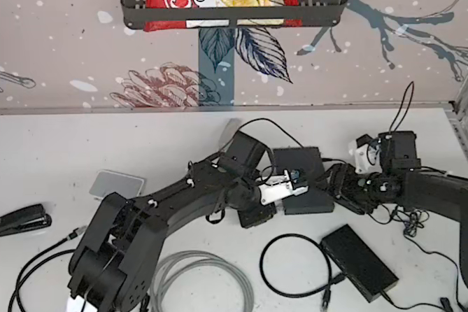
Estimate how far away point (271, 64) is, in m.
1.197
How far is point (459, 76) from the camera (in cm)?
121.7
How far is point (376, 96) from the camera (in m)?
1.258
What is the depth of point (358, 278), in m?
0.926
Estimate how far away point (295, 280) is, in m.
0.948
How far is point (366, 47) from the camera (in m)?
1.158
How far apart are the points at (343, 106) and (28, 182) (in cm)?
77.4
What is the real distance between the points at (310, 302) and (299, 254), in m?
0.100
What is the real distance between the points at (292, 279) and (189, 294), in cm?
19.4
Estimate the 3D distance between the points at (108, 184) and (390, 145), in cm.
56.3
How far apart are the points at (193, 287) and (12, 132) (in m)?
0.580
